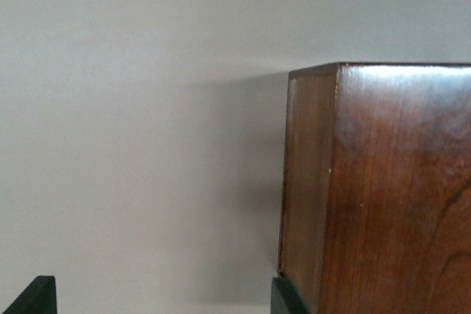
Please report the distance between the fingertips and the box @ (392, 211). [cm] Answer in JSON.
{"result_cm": 33.1}
